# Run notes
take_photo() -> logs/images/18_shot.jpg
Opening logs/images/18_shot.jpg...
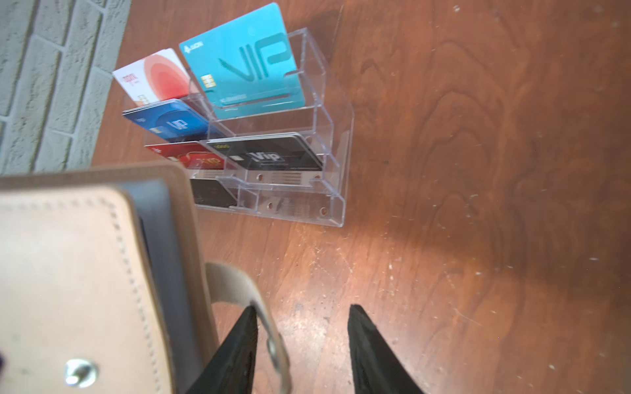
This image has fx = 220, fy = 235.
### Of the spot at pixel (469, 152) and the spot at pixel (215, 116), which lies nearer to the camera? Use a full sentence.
Of the spot at pixel (469, 152) and the spot at pixel (215, 116), the lower depth value goes to the spot at pixel (469, 152).

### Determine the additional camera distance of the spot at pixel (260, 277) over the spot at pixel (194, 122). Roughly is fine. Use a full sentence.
Taking the spot at pixel (194, 122) as the reference, the spot at pixel (260, 277) is farther away by 0.03 meters.

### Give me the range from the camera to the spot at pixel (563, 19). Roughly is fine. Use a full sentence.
The spot at pixel (563, 19) appears at a camera distance of 0.15 meters.

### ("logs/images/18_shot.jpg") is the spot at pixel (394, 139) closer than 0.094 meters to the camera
no

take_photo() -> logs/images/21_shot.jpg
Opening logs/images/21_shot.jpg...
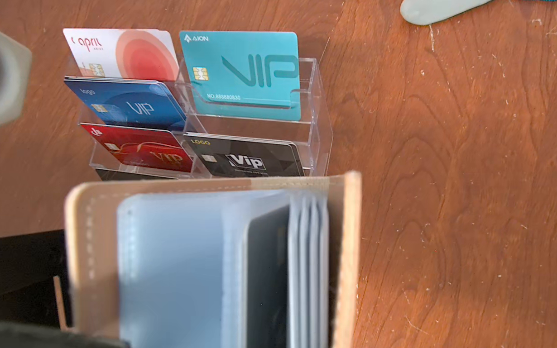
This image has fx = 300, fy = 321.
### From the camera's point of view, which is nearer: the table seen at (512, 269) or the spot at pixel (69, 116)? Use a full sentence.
Looking at the table seen at (512, 269) and the spot at pixel (69, 116), the camera sits closer to the table seen at (512, 269).

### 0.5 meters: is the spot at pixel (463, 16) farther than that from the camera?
no

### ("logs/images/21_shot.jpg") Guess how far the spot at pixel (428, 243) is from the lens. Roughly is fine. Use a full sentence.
The spot at pixel (428, 243) sits 0.24 meters from the camera.

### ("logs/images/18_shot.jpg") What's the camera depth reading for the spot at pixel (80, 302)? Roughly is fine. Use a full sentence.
Seen from the camera, the spot at pixel (80, 302) lies at a depth of 0.06 meters.

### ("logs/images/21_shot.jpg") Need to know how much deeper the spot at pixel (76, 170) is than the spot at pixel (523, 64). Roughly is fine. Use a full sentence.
The depth of the spot at pixel (76, 170) exceeds that of the spot at pixel (523, 64) by 0.11 meters.

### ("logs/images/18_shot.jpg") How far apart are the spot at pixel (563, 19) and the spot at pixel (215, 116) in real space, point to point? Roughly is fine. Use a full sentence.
The Euclidean distance from the spot at pixel (563, 19) to the spot at pixel (215, 116) measures 0.26 meters.

